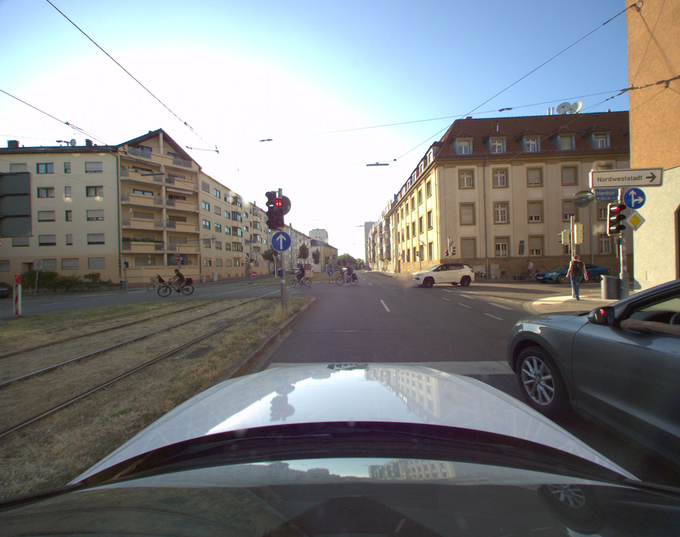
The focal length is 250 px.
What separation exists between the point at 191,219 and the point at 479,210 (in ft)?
118

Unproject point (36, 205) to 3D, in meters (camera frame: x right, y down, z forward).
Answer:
(-8.86, -1.75, 7.32)

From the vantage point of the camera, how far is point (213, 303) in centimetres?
1121

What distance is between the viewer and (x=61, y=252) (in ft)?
97.2

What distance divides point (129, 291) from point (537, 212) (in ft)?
135

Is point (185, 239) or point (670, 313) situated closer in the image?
point (670, 313)

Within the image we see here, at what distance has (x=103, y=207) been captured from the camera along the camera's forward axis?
29.6 meters

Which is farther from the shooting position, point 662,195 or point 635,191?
point 662,195

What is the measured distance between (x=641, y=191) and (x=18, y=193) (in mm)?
19040

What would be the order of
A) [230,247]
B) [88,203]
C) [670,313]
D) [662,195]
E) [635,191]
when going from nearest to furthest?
1. [670,313]
2. [635,191]
3. [662,195]
4. [88,203]
5. [230,247]

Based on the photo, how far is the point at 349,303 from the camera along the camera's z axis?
35.0 feet

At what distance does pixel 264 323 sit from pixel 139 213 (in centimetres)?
3486

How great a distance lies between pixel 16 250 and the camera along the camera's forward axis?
1165 inches

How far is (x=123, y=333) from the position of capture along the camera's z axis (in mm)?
6054

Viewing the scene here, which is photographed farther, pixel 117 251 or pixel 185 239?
pixel 185 239

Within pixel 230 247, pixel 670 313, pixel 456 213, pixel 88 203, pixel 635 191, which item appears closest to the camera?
pixel 670 313

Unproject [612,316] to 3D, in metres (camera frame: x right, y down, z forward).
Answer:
(2.01, 0.37, 1.91)

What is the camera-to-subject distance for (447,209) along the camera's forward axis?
24970mm

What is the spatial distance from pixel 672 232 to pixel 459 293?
7265 millimetres

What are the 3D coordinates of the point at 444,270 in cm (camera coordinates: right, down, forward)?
(692, 24, 1769)

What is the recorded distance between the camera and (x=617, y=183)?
7.09 meters

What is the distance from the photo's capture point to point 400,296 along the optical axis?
1278cm

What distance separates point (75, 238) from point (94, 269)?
4.17 m
